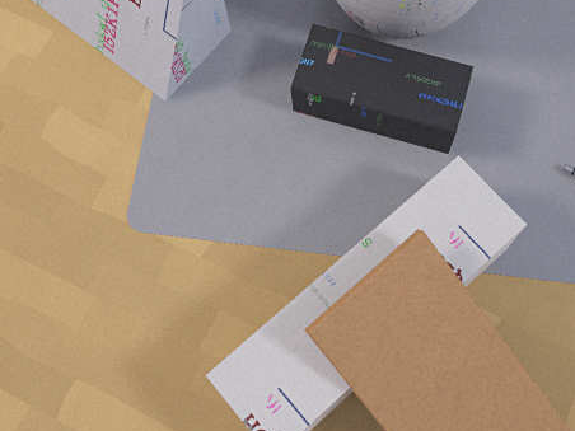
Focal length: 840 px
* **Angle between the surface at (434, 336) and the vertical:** 62°
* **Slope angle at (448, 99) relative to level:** 0°
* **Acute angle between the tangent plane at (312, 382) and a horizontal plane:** 0°
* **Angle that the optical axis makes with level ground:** 74°
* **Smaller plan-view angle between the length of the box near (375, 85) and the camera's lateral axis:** 18°
